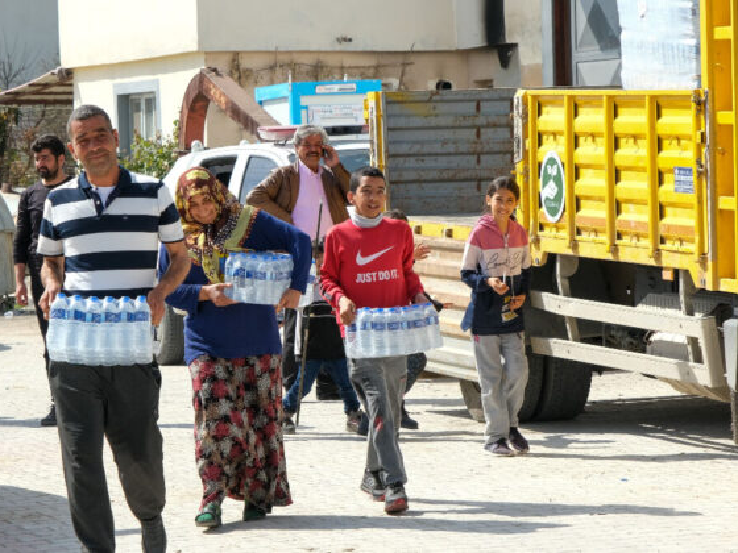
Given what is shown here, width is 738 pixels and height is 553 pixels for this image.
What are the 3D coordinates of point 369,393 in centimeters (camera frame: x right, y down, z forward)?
(0, 54, 764)

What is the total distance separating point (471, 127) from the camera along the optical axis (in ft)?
38.8

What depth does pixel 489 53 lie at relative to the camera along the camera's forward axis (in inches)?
949

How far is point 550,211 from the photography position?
32.6 feet

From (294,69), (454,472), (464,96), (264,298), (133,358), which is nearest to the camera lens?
(133,358)

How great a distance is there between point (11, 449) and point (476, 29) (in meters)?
15.3

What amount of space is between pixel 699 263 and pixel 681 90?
2.90ft

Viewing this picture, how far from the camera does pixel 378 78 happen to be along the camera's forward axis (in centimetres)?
2448

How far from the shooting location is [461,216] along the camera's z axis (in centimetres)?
1145

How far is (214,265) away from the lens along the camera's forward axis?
7429 mm

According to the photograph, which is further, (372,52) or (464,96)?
(372,52)

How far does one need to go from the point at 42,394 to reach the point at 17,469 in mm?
3833

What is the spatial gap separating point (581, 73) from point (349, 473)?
6.53 meters

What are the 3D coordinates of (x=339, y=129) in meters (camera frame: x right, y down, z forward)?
(-0.31, -1.54, 17.40)

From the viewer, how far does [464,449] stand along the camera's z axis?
9.39 meters

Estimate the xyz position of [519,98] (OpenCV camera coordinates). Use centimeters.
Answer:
(91, -108, 1012)

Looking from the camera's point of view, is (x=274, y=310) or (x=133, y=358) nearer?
(x=133, y=358)

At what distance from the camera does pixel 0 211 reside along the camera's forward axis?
2124cm

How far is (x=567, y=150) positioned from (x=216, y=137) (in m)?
14.2

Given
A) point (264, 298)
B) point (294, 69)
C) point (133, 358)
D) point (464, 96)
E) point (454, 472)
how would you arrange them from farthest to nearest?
point (294, 69), point (464, 96), point (454, 472), point (264, 298), point (133, 358)

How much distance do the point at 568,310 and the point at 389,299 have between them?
2.34 m

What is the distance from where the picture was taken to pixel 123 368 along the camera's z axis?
600cm

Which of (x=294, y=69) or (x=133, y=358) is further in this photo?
(x=294, y=69)
